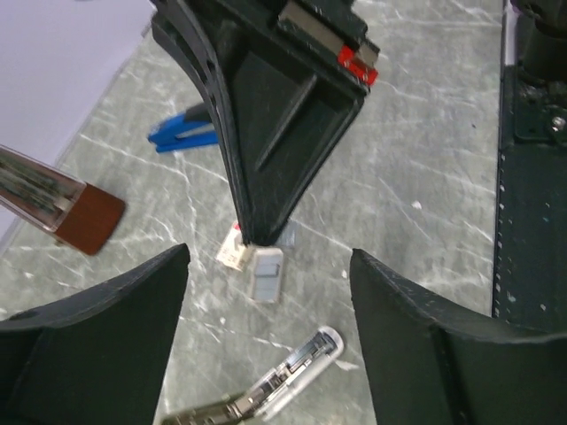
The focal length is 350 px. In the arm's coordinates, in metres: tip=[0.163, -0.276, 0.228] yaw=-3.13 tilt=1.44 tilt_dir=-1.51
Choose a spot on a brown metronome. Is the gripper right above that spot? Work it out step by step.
Brown metronome: at (66, 207)
Spot straight below the gripper: (354, 349)
Offset right in the image ≈ -0.352 m
Offset up in the image ≈ 0.180 m
Image right, in the arm's axes = (cos(yaw), sin(yaw)) = (cos(-3.13), sin(-3.13)) = (-1.000, -0.012)
Image up, in the arm's axes = (-sin(yaw), cos(yaw)) = (0.012, -1.000)
Move = offset right · image right + offset up · image up = -0.352 · (-1.000, -0.012) + 0.180 · (0.012, -1.000) = (0.354, -0.176) m
Target = tip + move = (0.163, -0.276) + (0.354, -0.176) = (0.517, -0.452) m
Distance to move = √(0.354² + (-0.176)²) = 0.395 m
Lined up (within 0.02 m)? 0.395 ≥ 0.02, so no
